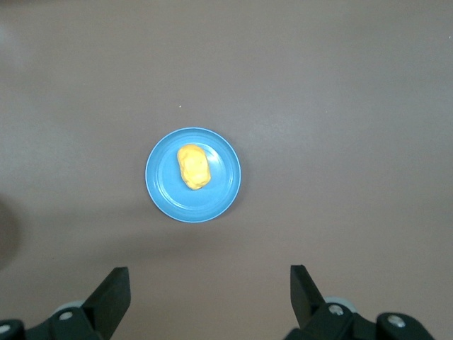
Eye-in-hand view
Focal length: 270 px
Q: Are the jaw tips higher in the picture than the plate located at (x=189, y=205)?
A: no
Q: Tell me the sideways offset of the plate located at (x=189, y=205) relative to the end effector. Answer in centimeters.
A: 6.8 centimeters left
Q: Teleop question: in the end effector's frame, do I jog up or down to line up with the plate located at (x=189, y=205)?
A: down
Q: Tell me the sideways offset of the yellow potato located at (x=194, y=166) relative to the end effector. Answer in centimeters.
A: 5.1 centimeters left
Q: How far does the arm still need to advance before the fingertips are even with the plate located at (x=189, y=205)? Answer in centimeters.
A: 41.4 centimeters
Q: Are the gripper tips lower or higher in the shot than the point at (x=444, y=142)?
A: lower
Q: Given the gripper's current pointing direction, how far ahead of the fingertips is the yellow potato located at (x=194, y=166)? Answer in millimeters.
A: 376 millimeters
